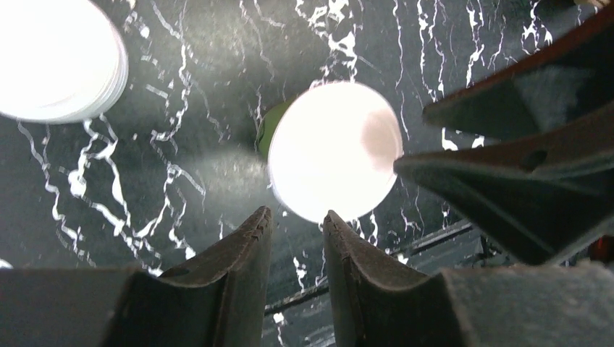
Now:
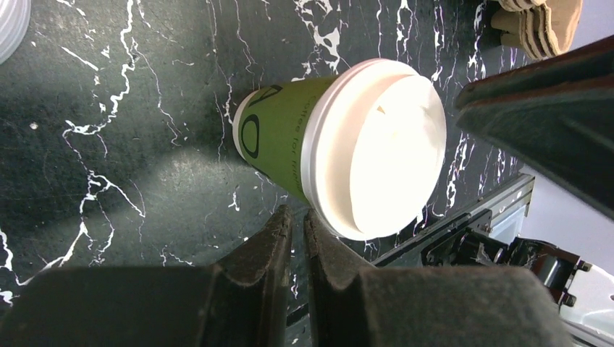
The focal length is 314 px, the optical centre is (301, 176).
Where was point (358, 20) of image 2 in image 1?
[372, 21]
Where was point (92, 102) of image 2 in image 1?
[165, 118]
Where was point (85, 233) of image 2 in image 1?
[168, 205]
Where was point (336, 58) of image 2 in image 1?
[353, 58]
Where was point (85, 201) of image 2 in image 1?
[167, 183]
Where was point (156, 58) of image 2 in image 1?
[203, 82]
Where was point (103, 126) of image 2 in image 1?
[173, 133]
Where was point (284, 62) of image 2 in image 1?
[303, 70]
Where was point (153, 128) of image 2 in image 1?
[205, 132]
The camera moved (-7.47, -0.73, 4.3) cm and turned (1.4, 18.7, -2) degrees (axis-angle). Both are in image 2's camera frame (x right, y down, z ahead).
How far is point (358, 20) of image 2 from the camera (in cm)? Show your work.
In image 1: (372, 21)
Lens distortion: small
Corrected for the turn = (372, 21) rotated by (-1.4, -18.7, 2) degrees = (273, 34)
Shift in x = 273 - 358 = -85 px
Pixels from centre = 273 - 301 = -28 px
Depth = (focal length * move right - pixels from centre * move ahead) / shift = (314 * (-7.47) - (-28) * 4.3) / (-85) = (-2345.58 - (-120.4)) / (-85) = -2225.18 / (-85) = 26.2 cm
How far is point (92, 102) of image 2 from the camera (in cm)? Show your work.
In image 1: (165, 118)
Lens distortion: small
Corrected for the turn = (165, 118) rotated by (-1.4, -18.7, 2) degrees = (21, 105)
Shift in x = 21 - 92 = -71 px
Pixels from centre = 21 - 301 = -280 px
Depth = (focal length * move right - pixels from centre * move ahead) / shift = (314 * (-7.47) - (-280) * 4.3) / (-71) = (-2345.58 - (-1204)) / (-71) = -1141.58 / (-71) = 16.1 cm
